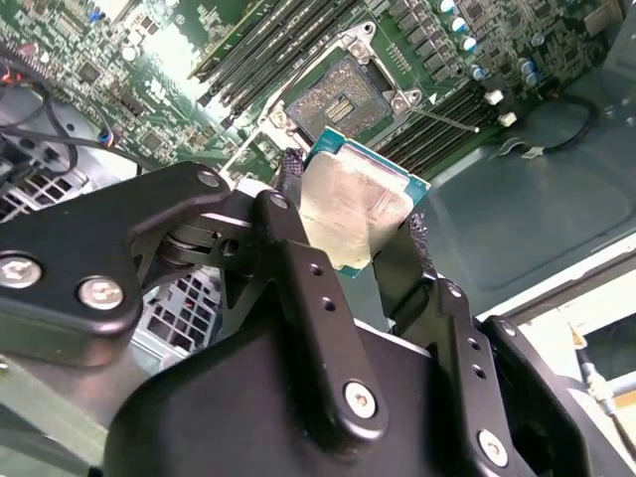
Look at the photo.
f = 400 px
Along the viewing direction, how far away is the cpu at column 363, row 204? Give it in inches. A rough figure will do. 6 inches
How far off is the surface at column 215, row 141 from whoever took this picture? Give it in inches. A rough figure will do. 12 inches
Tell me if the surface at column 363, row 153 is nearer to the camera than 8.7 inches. yes
